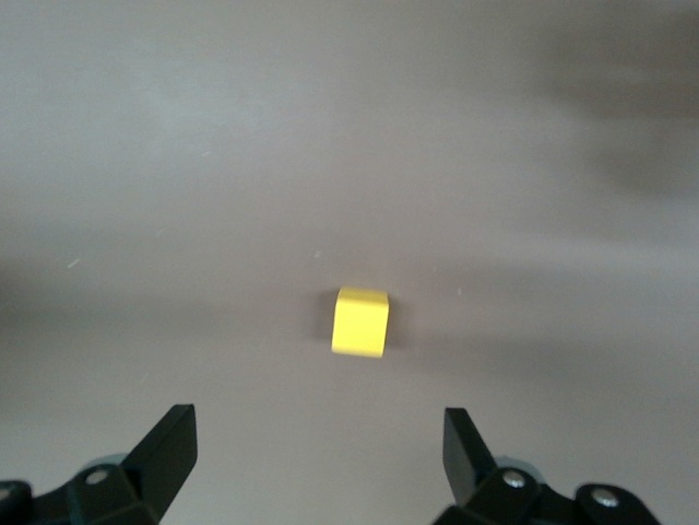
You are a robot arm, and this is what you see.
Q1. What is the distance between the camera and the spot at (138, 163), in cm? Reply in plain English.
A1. The z-distance from the camera to the spot at (138, 163) is 42.6 cm.

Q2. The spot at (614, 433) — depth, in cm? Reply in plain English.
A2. The spot at (614, 433) has a depth from the camera of 45.7 cm.

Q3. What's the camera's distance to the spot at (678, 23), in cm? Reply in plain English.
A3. The distance from the camera to the spot at (678, 23) comes out to 37.3 cm.

